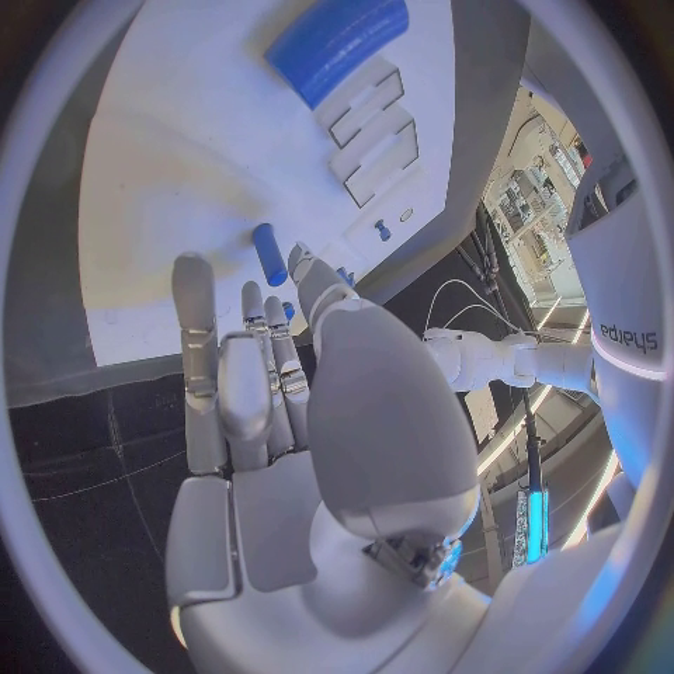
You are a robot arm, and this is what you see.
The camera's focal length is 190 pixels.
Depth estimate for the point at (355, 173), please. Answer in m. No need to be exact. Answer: 0.12 metres.
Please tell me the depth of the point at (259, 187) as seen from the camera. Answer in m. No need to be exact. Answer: The depth is 0.11 metres.
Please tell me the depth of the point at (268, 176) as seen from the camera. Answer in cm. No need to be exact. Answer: Its depth is about 11 centimetres.
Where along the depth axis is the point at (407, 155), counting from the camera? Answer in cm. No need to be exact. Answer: 12 centimetres from the camera.
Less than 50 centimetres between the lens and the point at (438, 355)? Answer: yes
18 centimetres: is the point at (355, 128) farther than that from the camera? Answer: no
